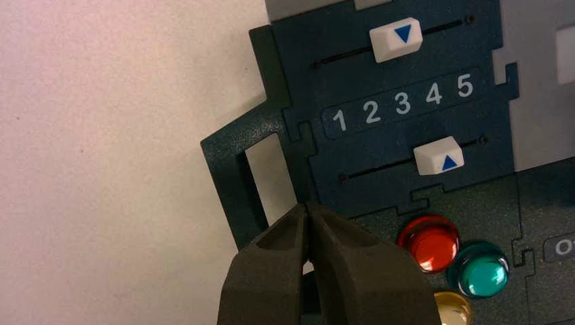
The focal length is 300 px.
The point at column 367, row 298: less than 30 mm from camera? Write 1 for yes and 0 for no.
0

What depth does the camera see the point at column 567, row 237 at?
157 mm, roughly.

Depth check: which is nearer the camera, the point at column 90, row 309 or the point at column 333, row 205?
The point at column 333, row 205 is the nearer one.

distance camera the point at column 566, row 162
Close to 147 mm.

